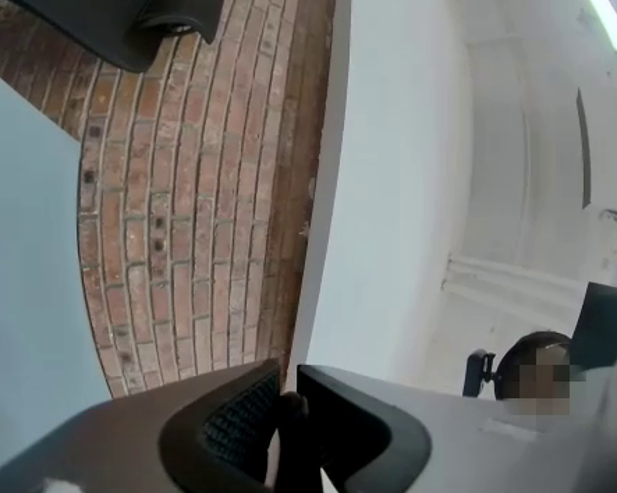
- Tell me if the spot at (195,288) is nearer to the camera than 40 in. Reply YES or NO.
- YES
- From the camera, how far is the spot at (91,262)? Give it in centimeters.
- Maybe 35.1 cm.
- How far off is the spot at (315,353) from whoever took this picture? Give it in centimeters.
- I'd say 70.7 cm.
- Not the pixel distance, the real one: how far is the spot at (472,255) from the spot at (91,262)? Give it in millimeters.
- 2112 mm
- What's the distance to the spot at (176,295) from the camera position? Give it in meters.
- Somewhere near 0.504 m.
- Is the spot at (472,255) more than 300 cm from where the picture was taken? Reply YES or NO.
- NO
